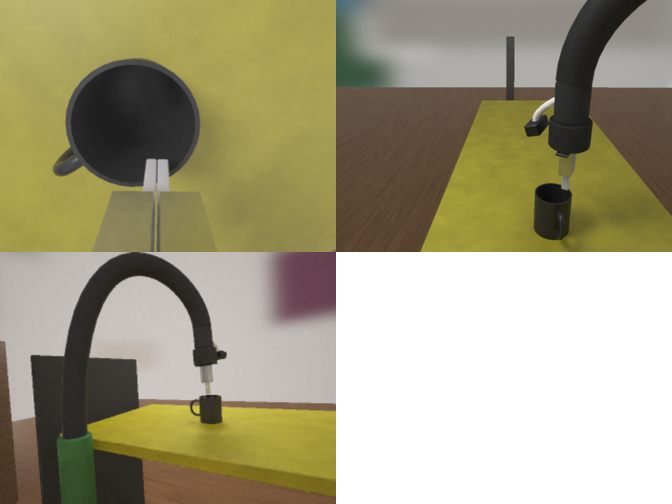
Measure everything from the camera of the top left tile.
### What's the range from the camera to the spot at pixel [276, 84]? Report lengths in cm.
22.8 centimetres

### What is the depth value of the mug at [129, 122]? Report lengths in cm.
22.1 centimetres

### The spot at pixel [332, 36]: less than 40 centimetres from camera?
Yes

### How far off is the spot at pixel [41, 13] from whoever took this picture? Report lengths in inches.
7.5 inches

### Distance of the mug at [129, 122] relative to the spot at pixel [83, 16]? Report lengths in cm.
10.0 centimetres

